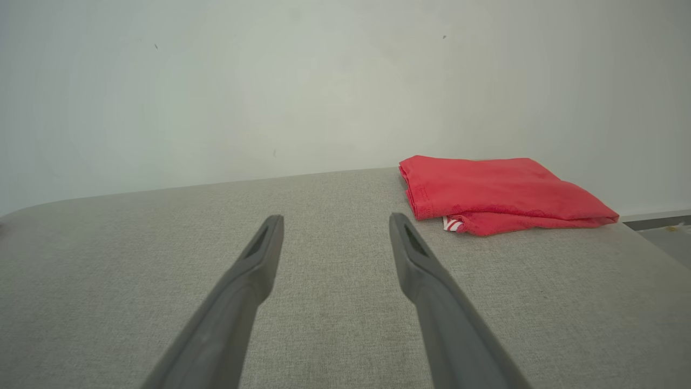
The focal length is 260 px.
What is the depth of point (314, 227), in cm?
30.9
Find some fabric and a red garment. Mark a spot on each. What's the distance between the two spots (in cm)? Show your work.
Fabric: pixel (116, 260), depth ≈ 29.0 cm
Red garment: pixel (502, 195), depth ≈ 29.3 cm
Offset across the image ≈ 43.9 cm
Depth offset = 29.3 - 29.0 = 0.3 cm
Distance = √(offset across the image² + depth offset²) = √(43.9² + 0.3²) = 43.9 cm
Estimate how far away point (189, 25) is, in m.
0.489
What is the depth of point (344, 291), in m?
0.230
